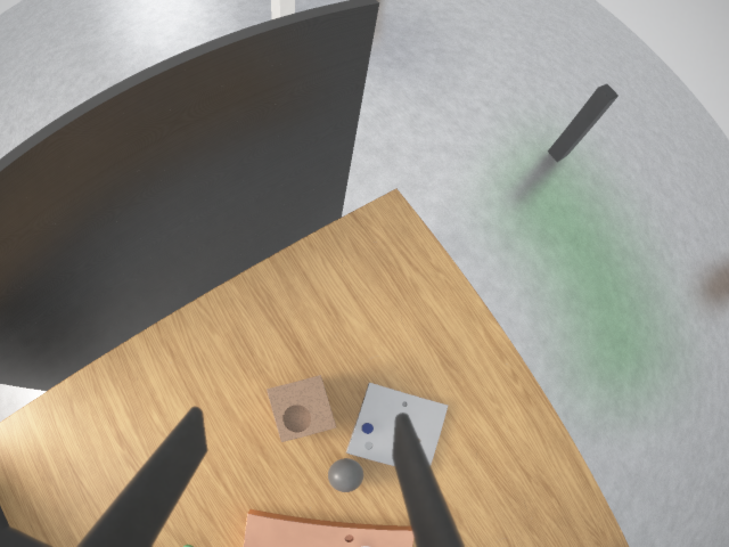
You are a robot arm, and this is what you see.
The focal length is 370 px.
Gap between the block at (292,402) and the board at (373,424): 2.6 cm
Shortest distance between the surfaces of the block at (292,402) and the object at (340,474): 4.2 cm
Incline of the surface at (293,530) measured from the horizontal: 0 deg
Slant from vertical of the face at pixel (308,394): 90 deg
